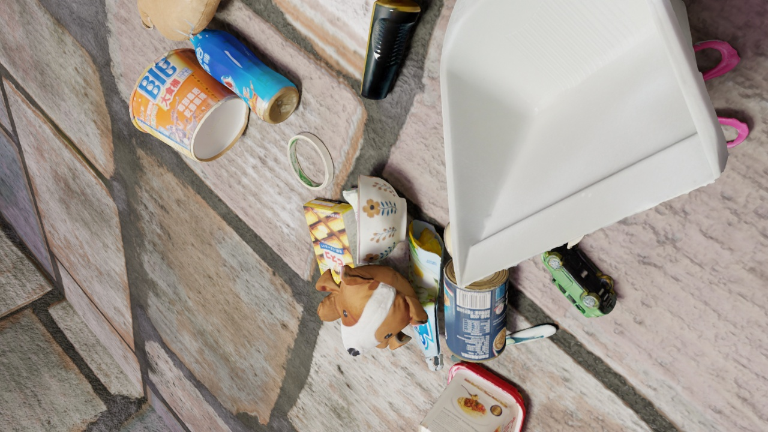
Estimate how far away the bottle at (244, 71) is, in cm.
77.8
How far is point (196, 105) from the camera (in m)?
0.78
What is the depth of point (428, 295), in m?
0.70
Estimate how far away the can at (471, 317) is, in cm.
65.6
